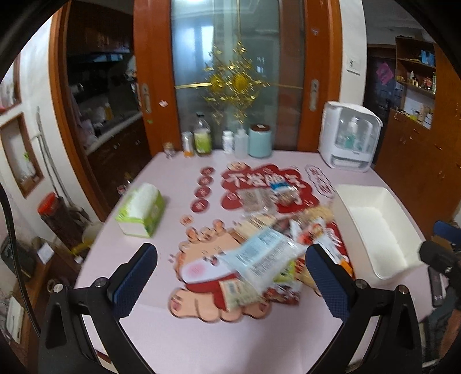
Moving straight at a fixed speed, which of the teal canister or the beige cracker packet located at 239,294 would take the camera more seconds to touch?
The teal canister
In a top-to-bottom list of what's in the photo, would the beige cracker packet located at 239,294 be placed ahead of the teal canister?
No
With view-space z negative in front of the camera, would the beige cracker packet located at 239,294 or the teal canister have a z of smaller magnitude? Answer the beige cracker packet located at 239,294 or the teal canister.
The beige cracker packet
